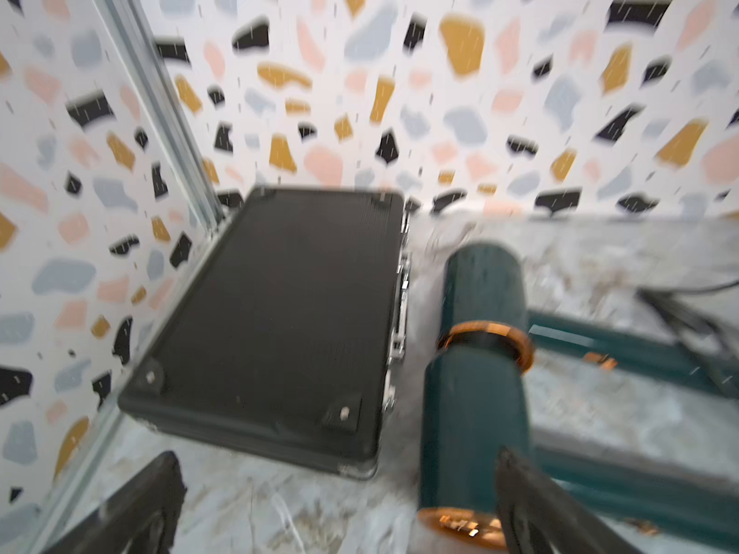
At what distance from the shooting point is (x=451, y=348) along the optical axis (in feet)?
0.80

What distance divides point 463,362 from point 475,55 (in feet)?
1.03

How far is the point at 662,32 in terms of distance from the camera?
0.35 m

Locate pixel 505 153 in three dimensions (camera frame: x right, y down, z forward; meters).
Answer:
(0.174, -0.150, 0.435)

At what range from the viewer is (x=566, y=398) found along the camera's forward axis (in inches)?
11.33

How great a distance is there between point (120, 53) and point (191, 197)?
0.18m

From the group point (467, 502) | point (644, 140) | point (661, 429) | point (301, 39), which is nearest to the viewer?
point (467, 502)

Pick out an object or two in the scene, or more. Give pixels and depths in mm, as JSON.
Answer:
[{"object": "black case", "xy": [274, 326], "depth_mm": 259}]

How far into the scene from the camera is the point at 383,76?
14.78 inches

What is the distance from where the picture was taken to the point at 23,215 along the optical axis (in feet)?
0.80

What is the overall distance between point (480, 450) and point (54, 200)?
41.3 cm

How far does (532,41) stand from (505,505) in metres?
0.41

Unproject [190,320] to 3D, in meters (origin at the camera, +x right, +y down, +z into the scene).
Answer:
(-0.161, 0.036, 0.262)

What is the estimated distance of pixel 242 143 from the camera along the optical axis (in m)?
0.43

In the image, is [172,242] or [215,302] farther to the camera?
[172,242]

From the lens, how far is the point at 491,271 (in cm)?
29.3

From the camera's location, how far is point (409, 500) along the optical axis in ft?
0.76

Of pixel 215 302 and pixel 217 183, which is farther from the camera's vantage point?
pixel 217 183
